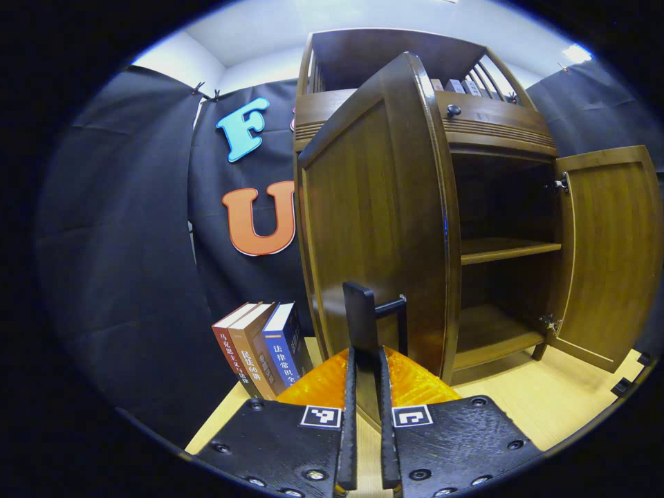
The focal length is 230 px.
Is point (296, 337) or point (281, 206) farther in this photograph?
point (281, 206)

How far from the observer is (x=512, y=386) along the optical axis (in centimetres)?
28.6

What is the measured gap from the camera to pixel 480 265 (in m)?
0.591

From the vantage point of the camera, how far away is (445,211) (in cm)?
11.4

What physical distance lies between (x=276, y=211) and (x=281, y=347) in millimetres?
572

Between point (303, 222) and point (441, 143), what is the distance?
262 mm

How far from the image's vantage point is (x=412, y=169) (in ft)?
0.422

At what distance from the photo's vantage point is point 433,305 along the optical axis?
0.129 meters

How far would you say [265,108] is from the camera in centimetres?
75.0

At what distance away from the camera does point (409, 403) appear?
0.217 ft

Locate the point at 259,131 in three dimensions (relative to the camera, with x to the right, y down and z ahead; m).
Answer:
(-0.324, -0.542, 0.759)

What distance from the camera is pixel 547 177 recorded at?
28.4cm

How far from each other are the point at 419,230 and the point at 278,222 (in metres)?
0.708

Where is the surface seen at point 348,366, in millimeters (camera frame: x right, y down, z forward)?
(7, 77, 111)

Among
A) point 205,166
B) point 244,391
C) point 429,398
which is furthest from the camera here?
point 205,166

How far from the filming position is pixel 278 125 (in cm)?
76.3

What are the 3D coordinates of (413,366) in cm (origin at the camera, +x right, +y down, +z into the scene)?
(4.2, 7.4, 10.0)

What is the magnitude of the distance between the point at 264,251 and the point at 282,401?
756mm

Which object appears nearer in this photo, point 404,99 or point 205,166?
point 404,99

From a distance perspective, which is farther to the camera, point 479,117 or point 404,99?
point 479,117

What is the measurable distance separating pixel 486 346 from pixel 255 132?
112.9 centimetres

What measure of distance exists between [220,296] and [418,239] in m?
0.877

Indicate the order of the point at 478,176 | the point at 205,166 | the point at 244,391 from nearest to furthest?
the point at 244,391 → the point at 478,176 → the point at 205,166
